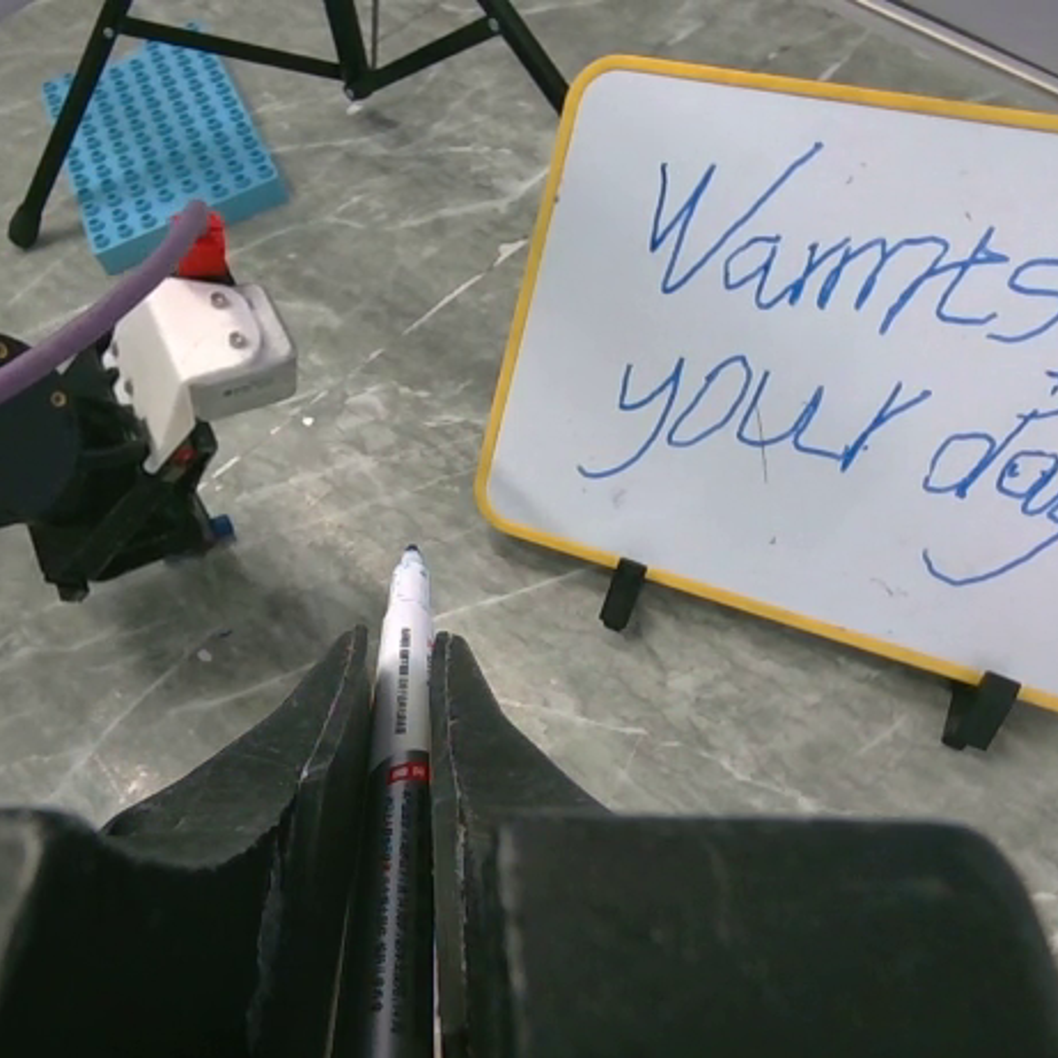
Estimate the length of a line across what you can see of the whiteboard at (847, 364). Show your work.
Physical span ≈ 21.3 cm
Opposite edges: (811, 628), (885, 94)
Span in pixels = sqrt((885 - 811)^2 + (628 - 94)^2) = 539 px
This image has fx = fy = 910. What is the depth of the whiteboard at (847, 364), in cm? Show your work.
Distance = focal length * physical span / span in pixels = 910 * 21.3 / 539 = 36.0 cm
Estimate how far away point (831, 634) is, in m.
0.384
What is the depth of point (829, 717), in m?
0.392
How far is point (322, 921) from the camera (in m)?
0.089
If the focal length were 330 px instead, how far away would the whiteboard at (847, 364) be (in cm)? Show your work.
Distance = focal length * physical span / span in pixels = 330 * 21.3 / 539 = 13.0 cm
